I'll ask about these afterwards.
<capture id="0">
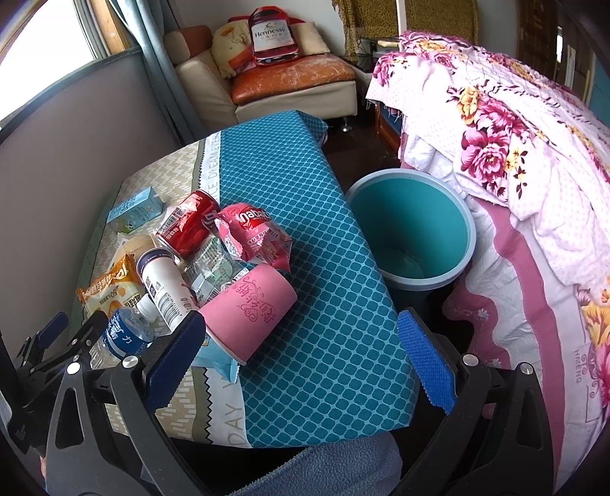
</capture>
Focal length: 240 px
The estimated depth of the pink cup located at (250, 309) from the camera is 20 centimetres.
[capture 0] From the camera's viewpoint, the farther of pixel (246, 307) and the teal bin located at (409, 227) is the teal bin located at (409, 227).
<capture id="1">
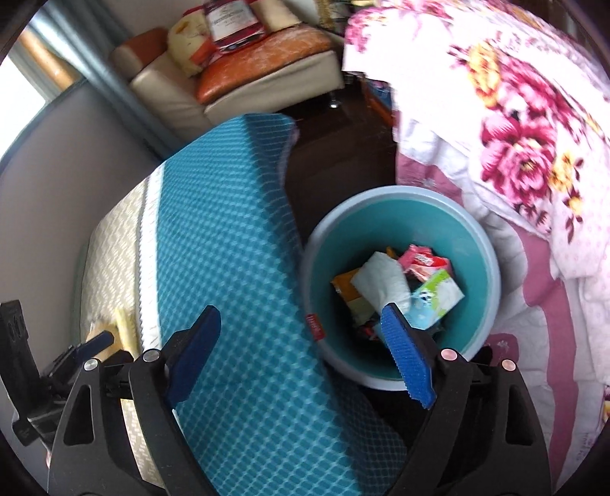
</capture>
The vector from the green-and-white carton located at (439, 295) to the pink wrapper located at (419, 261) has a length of 7 centimetres.
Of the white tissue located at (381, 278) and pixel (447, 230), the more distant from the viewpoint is the white tissue located at (381, 278).
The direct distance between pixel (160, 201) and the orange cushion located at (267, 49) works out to 91 centimetres.
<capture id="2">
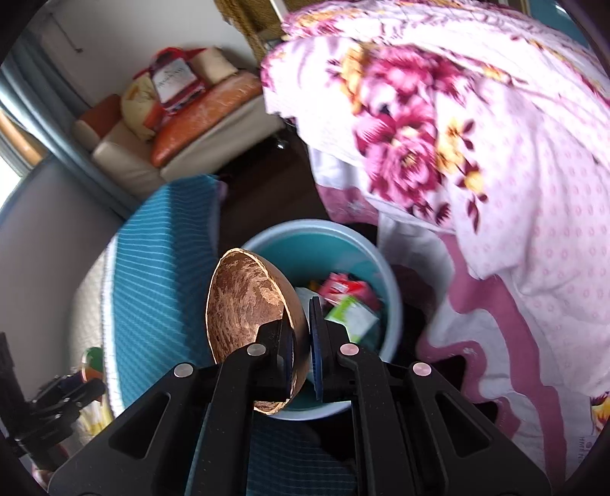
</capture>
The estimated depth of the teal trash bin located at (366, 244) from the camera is 25 centimetres.
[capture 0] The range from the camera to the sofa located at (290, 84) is 96 centimetres.
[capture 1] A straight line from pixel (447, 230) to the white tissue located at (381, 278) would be 12 centimetres long.
